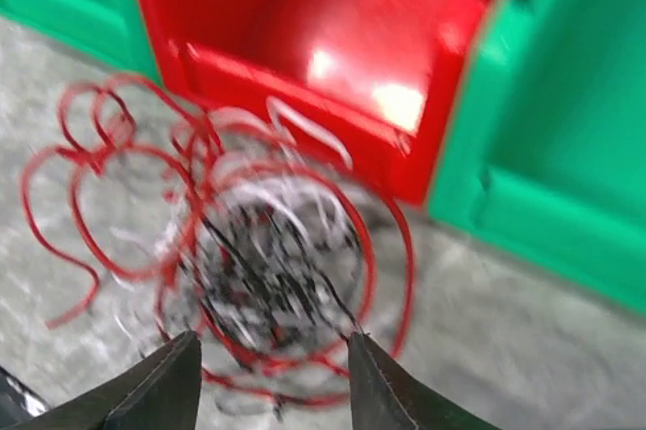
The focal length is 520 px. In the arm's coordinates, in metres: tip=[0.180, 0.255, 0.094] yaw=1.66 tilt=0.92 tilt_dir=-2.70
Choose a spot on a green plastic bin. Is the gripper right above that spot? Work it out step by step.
Green plastic bin: pixel (570, 165)
Going straight down, the gripper lands at: (359, 318)
Offset right in the image ≈ 0.079 m
Offset up in the image ≈ 0.059 m
Image right, in the arm's axes = (cos(yaw), sin(yaw)) = (cos(1.66), sin(1.66)) = (-0.089, 0.996)
Image up, in the arm's axes = (-sin(yaw), cos(yaw)) = (-0.996, -0.089)
Move = offset right * image right + offset up * image up = 0.079 * (-0.089, 0.996) + 0.059 * (-0.996, -0.089) = (-0.066, 0.073) m
Target = tip + move = (0.180, 0.255) + (-0.066, 0.073) = (0.114, 0.328) m
Distance to move = sqrt((-0.066)^2 + 0.073^2) = 0.098 m
Lined up (within 0.02 m)? 0.098 >= 0.02, so no
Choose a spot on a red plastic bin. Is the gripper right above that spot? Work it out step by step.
Red plastic bin: pixel (363, 46)
Going straight down, the gripper lands at: (359, 318)
Offset right in the image ≈ 0.002 m
Offset up in the image ≈ 0.113 m
Image right, in the arm's axes = (cos(yaw), sin(yaw)) = (cos(1.66), sin(1.66)) = (-0.089, 0.996)
Image up, in the arm's axes = (-sin(yaw), cos(yaw)) = (-0.996, -0.089)
Move = offset right * image right + offset up * image up = 0.002 * (-0.089, 0.996) + 0.113 * (-0.996, -0.089) = (-0.113, -0.008) m
Target = tip + move = (0.180, 0.255) + (-0.113, -0.008) = (0.067, 0.247) m
Distance to move = sqrt((-0.113)^2 + (-0.008)^2) = 0.113 m
Lined up (within 0.02 m)? 0.113 >= 0.02, so no
